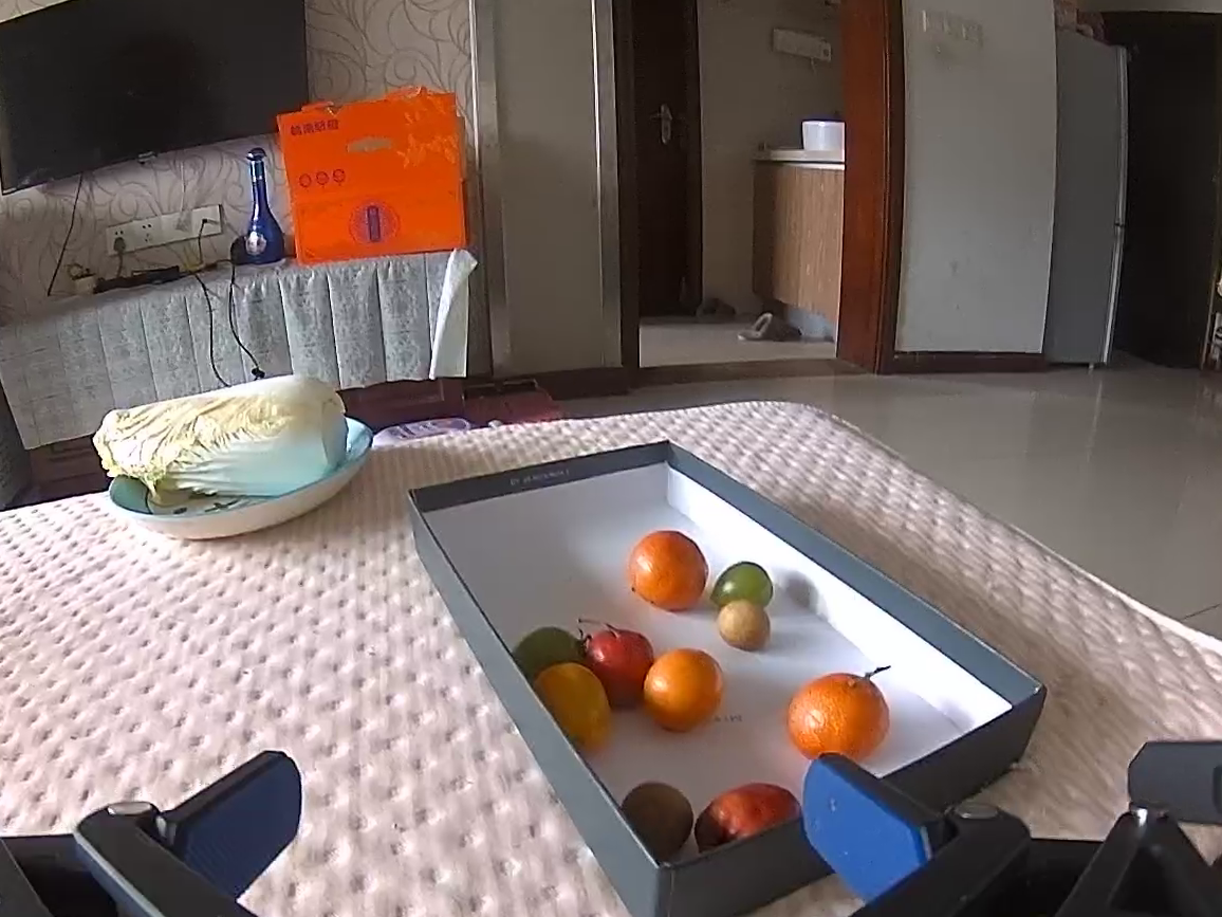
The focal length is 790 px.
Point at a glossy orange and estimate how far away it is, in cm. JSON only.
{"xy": [668, 569], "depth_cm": 38.0}
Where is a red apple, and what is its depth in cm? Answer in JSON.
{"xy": [621, 659], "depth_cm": 32.2}
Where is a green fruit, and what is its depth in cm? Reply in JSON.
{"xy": [742, 583], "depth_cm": 37.4}
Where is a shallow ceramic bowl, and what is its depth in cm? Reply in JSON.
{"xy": [240, 516], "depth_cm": 47.7}
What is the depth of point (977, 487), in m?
1.783
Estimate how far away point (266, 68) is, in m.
1.693
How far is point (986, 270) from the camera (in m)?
2.504
